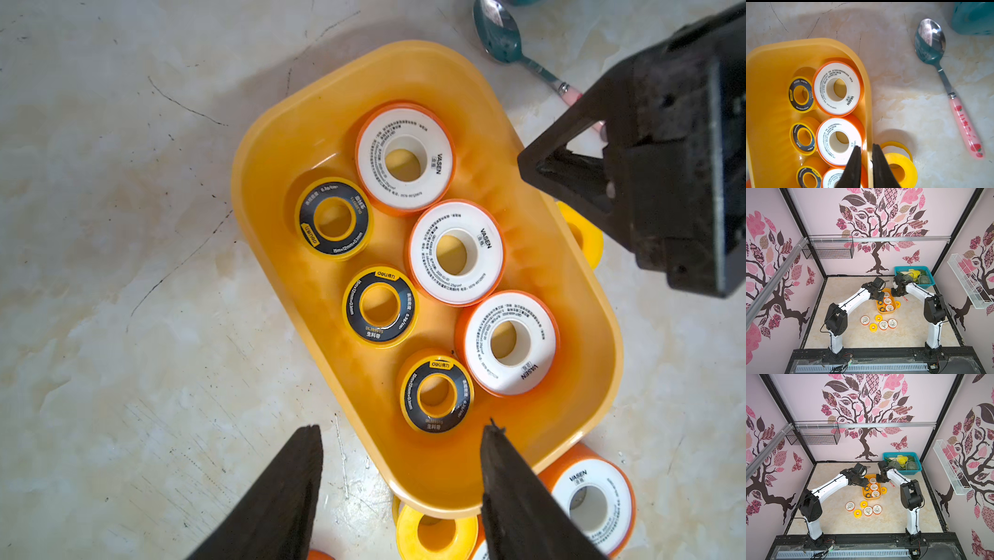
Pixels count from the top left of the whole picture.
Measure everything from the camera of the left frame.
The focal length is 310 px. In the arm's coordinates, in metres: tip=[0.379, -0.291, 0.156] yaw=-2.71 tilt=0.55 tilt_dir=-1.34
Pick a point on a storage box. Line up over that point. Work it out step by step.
Storage box: at (271, 160)
Spot straight below the gripper: (372, 359)
Error right in the image ≈ -0.062 m
Error up in the image ≈ 0.120 m
Image right, in the arm's axes = (cos(yaw), sin(yaw)) = (cos(-2.71), sin(-2.71)) = (-0.908, -0.418)
Image up, in the arm's axes = (-sin(yaw), cos(yaw)) = (0.418, -0.908)
Move = error right × image right + error up × image up = -0.062 × (-0.908, -0.418) + 0.120 × (0.418, -0.908) = (0.106, -0.083) m
Target = tip + move = (0.379, -0.291) + (0.106, -0.083) = (0.485, -0.374) m
Length of the move = √(0.106² + (-0.083)²) = 0.135 m
Lined up already (within 0.02 m)? 0.135 ≥ 0.02, so no
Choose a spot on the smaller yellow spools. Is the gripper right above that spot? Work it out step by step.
Smaller yellow spools: at (381, 335)
Spot straight below the gripper: (372, 359)
Error right in the image ≈ 0.006 m
Error up in the image ≈ 0.018 m
Image right, in the arm's axes = (cos(yaw), sin(yaw)) = (cos(-2.71), sin(-2.71)) = (-0.908, -0.418)
Image up, in the arm's axes = (-sin(yaw), cos(yaw)) = (0.418, -0.908)
Move = error right × image right + error up × image up = 0.006 × (-0.908, -0.418) + 0.018 × (0.418, -0.908) = (0.002, -0.019) m
Target = tip + move = (0.379, -0.291) + (0.002, -0.019) = (0.381, -0.310) m
Length of the move = √(0.002² + (-0.019)²) = 0.019 m
Lined up (within 0.02 m)? 0.019 < 0.02, so yes
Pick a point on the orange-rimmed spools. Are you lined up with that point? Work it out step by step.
Orange-rimmed spools: at (485, 242)
Spot straight below the gripper: (372, 359)
Error right in the image ≈ 0.079 m
Error up in the image ≈ 0.077 m
Image right, in the arm's axes = (cos(yaw), sin(yaw)) = (cos(-2.71), sin(-2.71)) = (-0.908, -0.418)
Image up, in the arm's axes = (-sin(yaw), cos(yaw)) = (0.418, -0.908)
Move = error right × image right + error up × image up = 0.079 × (-0.908, -0.418) + 0.077 × (0.418, -0.908) = (-0.040, -0.103) m
Target = tip + move = (0.379, -0.291) + (-0.040, -0.103) = (0.339, -0.394) m
Length of the move = √((-0.040)² + (-0.103)²) = 0.110 m
Lined up (within 0.02 m)? 0.110 ≥ 0.02, so no
